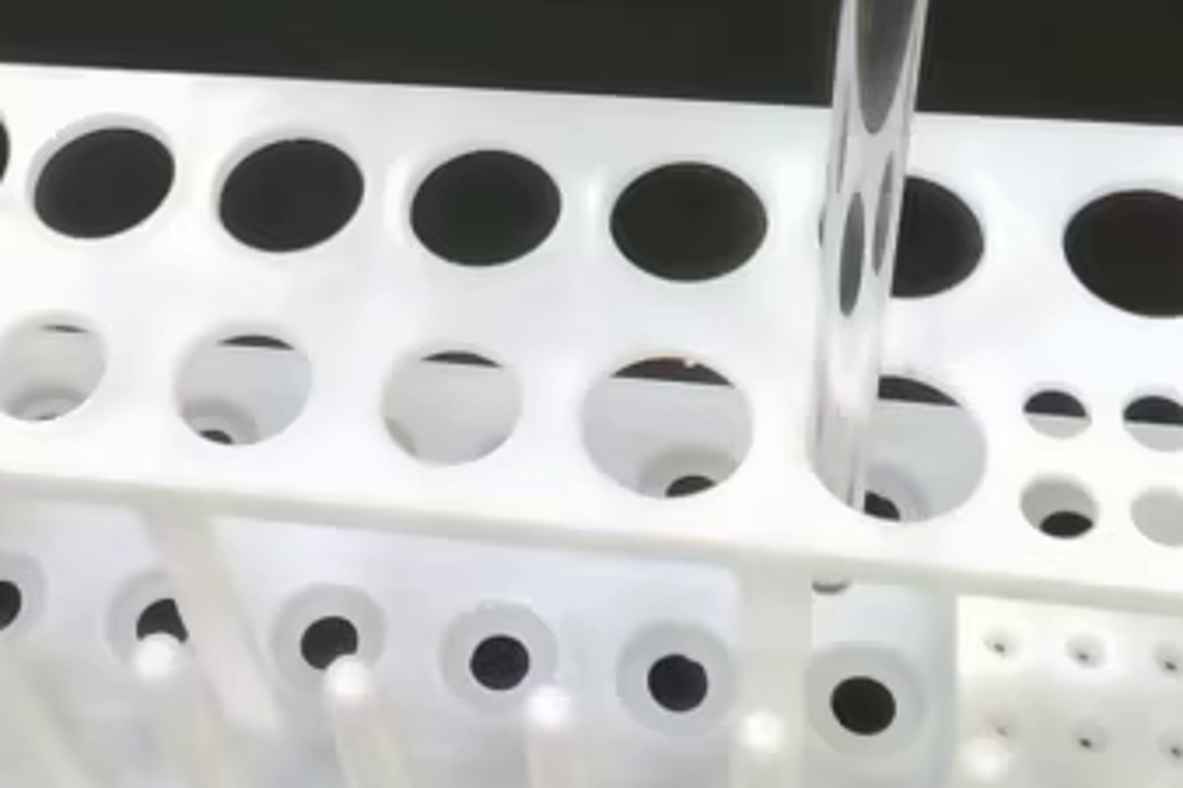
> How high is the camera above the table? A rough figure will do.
It's 335mm up.
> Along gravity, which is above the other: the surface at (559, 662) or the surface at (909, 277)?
It's the surface at (909, 277).
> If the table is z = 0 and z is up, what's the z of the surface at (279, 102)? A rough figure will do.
It's 86mm up.
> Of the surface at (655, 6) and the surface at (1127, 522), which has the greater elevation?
The surface at (1127, 522) is higher.
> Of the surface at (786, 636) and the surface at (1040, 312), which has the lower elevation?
The surface at (786, 636) is lower.
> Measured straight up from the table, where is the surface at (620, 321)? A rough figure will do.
It's 87mm up.
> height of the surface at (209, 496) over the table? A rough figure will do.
Its height is 87mm.
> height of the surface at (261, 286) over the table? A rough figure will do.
Its height is 87mm.
